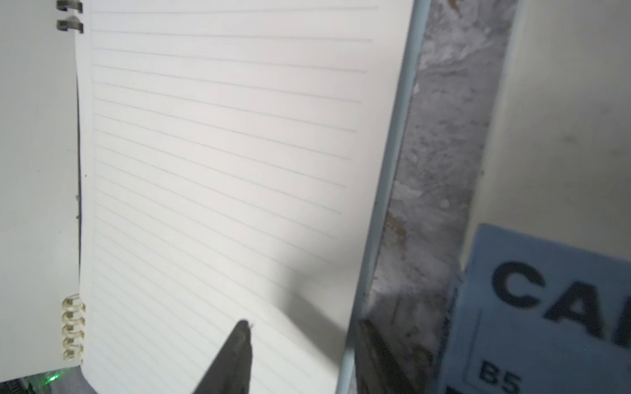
Q1. I'd like to know the distance between the surface at (41, 247) and the surface at (356, 51). [inches] No need to be exact. Spell it out.
A1. Eight inches

Q2. Is it the case that the surface at (251, 111) is closer to the camera than the surface at (41, 247)? (Y/N)
A2. Y

Q3. What's the as-the-crow-flies distance from the surface at (251, 111) to the surface at (70, 42), in inches? No need to be exact. Spell it out.
A3. Five inches

Q4. Tell me the distance between the camera and the surface at (147, 250). [inches] No need to be exact. Spell it out.
A4. Six inches

